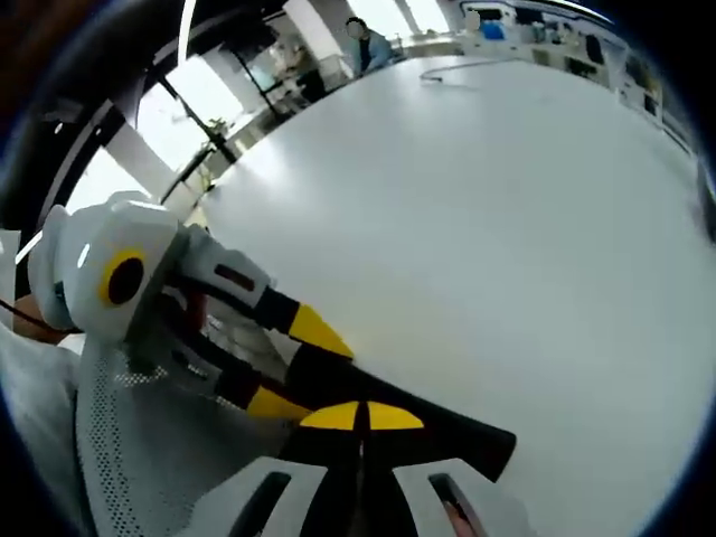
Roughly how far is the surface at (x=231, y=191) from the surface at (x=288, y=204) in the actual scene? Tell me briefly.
Close to 27.4 centimeters.
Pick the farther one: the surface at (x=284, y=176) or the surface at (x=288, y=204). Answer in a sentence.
The surface at (x=284, y=176) is the more distant one.
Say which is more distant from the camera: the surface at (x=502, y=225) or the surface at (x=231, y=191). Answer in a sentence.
The surface at (x=231, y=191), it's more distant.
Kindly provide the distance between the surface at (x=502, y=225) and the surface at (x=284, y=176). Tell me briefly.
About 34.4 centimeters, straight-line.
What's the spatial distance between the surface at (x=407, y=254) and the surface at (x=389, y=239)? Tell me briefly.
Roughly 2.3 centimeters in a straight line.
